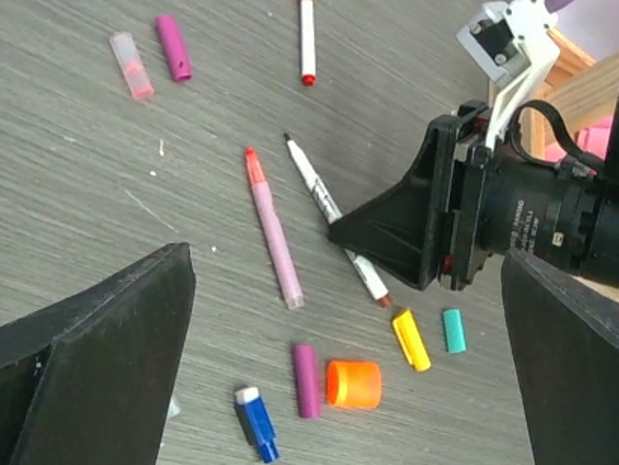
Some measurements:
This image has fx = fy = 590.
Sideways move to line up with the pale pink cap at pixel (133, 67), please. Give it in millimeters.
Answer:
128 mm left.
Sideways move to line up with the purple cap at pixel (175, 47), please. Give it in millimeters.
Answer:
109 mm left.
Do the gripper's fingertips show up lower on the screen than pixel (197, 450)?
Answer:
No.
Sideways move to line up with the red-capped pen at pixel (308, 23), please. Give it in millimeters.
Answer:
34 mm left.
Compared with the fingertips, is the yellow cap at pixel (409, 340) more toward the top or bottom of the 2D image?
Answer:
Bottom.
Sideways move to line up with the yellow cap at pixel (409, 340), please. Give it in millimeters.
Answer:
39 mm right.
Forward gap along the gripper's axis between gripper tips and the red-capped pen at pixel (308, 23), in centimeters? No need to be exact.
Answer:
30 cm.
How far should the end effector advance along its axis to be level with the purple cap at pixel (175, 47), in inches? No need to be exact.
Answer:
9 in.
